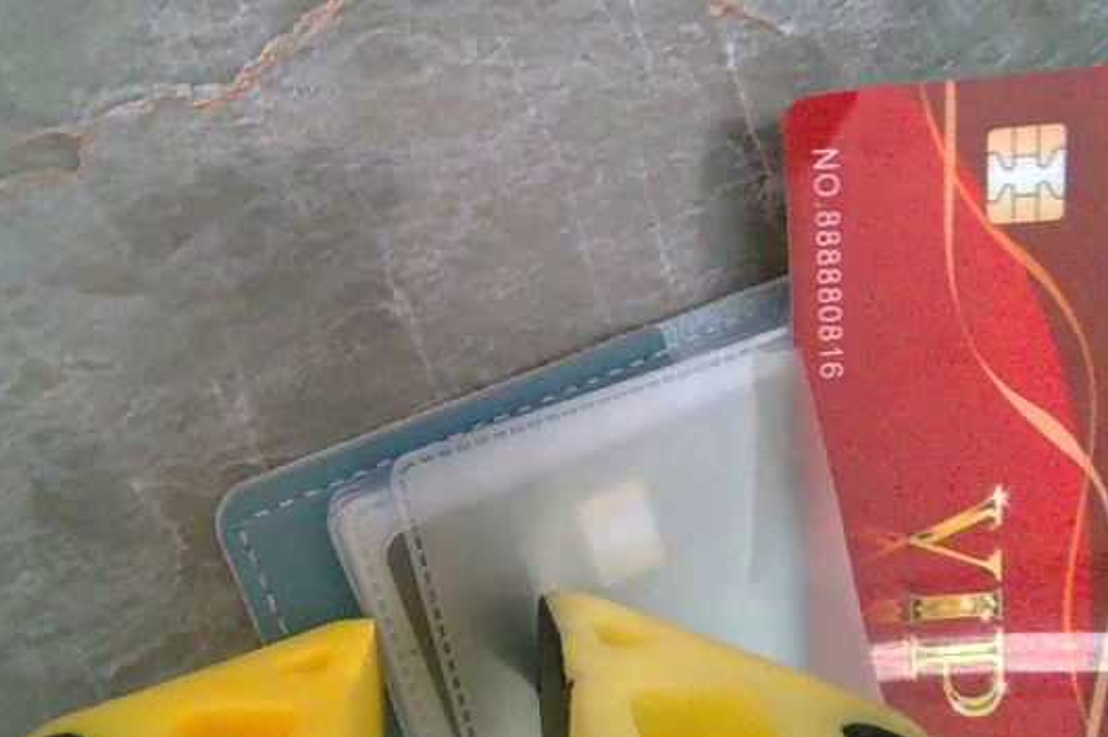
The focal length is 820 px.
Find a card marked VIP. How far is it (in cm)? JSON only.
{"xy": [1027, 155], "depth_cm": 9.1}
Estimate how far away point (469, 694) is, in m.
0.094
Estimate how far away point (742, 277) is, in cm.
10.7
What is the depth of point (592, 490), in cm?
9.4
